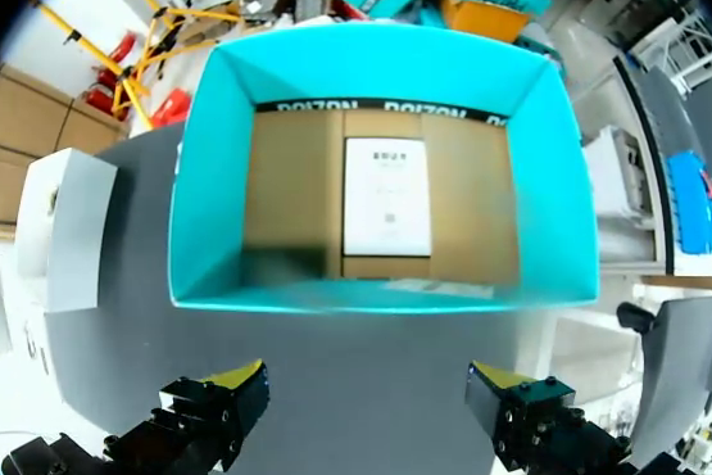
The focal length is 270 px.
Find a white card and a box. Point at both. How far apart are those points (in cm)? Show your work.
White card: at (388, 224), depth ≈ 34.7 cm
Box: at (257, 212), depth ≈ 34.3 cm
Difference across the image ≈ 17.8 cm
Depth difference = 34.7 - 34.3 = 0.4 cm
Distance = √(difference across the image² + depth difference²) = √(17.8² + 0.4²) = 17.8 cm
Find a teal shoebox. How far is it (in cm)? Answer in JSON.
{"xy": [259, 71], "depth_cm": 24.6}
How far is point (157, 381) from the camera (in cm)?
34.5
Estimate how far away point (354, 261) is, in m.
0.35
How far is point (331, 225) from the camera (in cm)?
34.6
